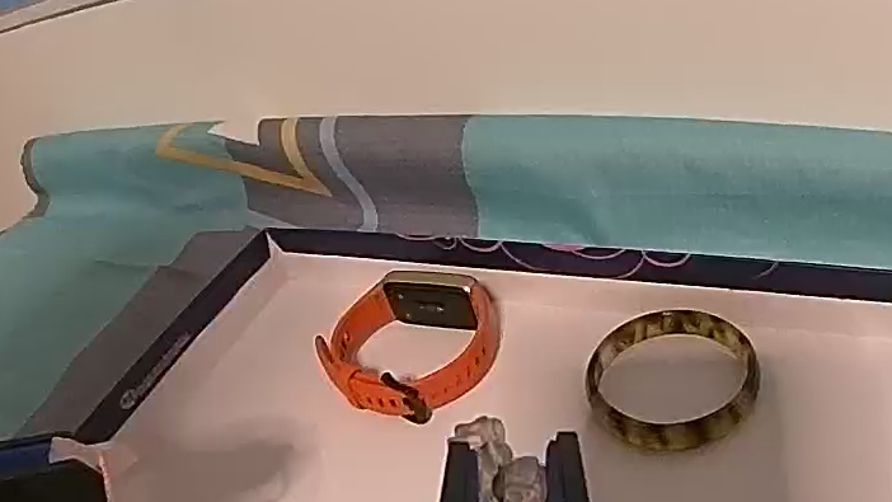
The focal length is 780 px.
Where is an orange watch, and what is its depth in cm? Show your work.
Pixel: (405, 296)
Edge pixels: (349, 401), (483, 285)
Size in pixels = √((483 − 349)² + (401 − 285)²) = 177 px
Physical size ≈ 6.8 cm
Distance from the camera = focal length × physical size ÷ size in pixels = 780 × 6.8 ÷ 177 = 30.0 cm
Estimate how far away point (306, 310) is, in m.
0.357
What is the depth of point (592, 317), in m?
0.308
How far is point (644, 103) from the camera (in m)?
0.348
